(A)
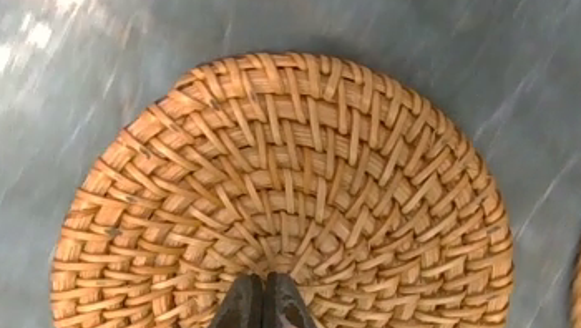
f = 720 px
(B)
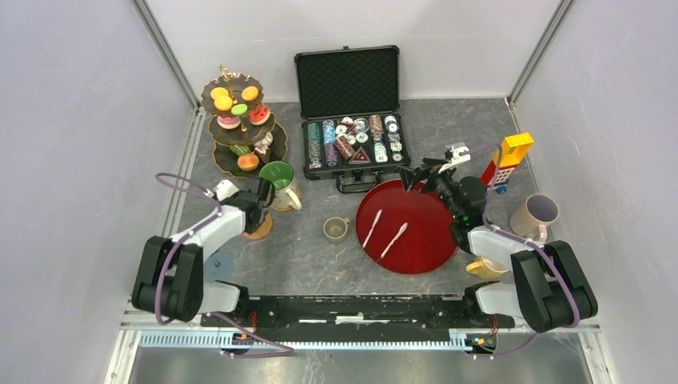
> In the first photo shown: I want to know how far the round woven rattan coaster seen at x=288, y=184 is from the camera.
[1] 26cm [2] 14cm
[2] 14cm
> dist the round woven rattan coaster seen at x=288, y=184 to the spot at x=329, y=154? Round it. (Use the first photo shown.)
1cm.
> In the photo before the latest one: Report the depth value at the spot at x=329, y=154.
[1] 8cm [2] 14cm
[2] 14cm
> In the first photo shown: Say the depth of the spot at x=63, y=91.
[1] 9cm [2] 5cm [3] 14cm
[3] 14cm
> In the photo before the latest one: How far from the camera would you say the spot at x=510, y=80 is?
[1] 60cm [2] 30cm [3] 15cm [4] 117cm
[3] 15cm
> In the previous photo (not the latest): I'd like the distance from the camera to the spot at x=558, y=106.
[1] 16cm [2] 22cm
[1] 16cm
